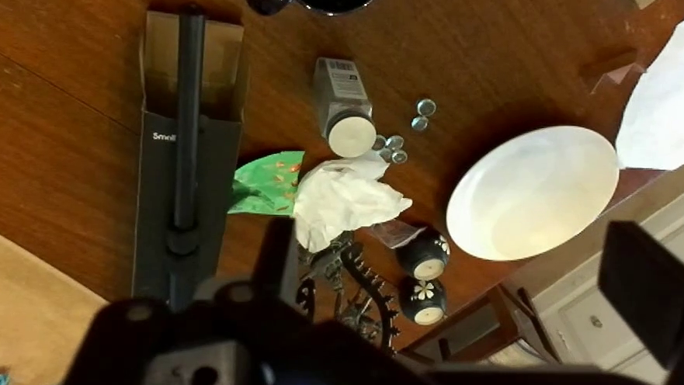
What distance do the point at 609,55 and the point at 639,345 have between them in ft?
5.337

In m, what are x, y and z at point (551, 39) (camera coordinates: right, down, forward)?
(0.218, -0.160, 0.591)

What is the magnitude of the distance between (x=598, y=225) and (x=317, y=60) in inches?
71.86

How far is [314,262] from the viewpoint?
0.706 m

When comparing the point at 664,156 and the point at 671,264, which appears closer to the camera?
the point at 671,264

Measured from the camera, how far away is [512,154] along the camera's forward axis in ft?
2.188

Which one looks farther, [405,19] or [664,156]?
[664,156]

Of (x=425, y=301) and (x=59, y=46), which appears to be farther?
(x=425, y=301)

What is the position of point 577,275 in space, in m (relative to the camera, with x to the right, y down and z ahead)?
(0.901, 0.317, 2.196)

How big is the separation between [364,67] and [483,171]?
19.8 cm

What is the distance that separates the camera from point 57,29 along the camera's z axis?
1.627 feet

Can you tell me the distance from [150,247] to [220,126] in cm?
16.7

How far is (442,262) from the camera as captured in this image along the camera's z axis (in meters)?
0.711

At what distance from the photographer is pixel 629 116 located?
0.676 metres

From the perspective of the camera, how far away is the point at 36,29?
1.612 feet

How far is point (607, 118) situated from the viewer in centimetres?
67.8

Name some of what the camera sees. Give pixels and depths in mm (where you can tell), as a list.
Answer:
- long black box [155, 198]: 551 mm
- round white cap [352, 135]: 493 mm
- small clear bottle [338, 84]
- white plate [534, 192]: 725 mm

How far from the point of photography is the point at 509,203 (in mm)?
727
